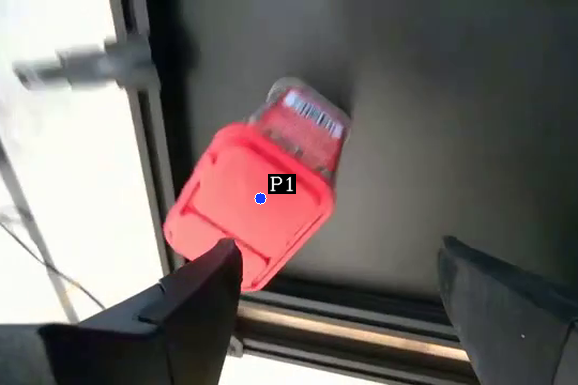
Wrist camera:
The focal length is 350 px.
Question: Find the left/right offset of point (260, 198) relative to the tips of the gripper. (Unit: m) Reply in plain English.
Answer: 0.026 m to the left.

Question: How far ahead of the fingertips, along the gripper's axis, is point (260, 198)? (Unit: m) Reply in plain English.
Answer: 0.014 m.

